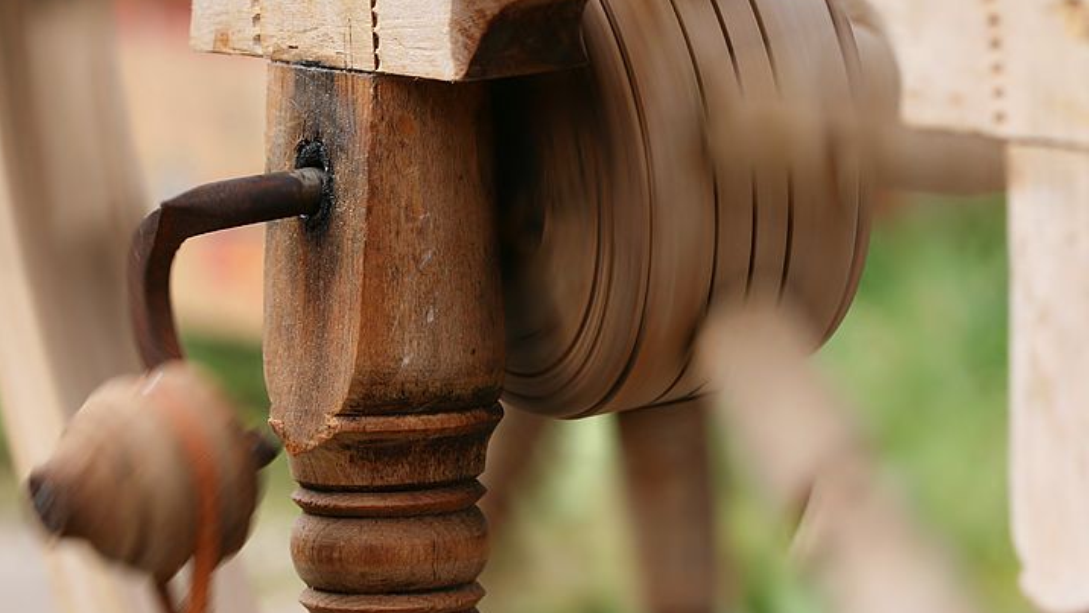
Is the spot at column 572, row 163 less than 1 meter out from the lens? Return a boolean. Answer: true
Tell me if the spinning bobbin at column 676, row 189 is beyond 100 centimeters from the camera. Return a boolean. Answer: false
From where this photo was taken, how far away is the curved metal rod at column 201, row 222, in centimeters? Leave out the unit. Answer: 64.2
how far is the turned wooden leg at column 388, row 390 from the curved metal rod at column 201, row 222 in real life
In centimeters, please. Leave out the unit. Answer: 5.4
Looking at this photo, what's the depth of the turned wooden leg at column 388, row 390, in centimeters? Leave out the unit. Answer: 65.2
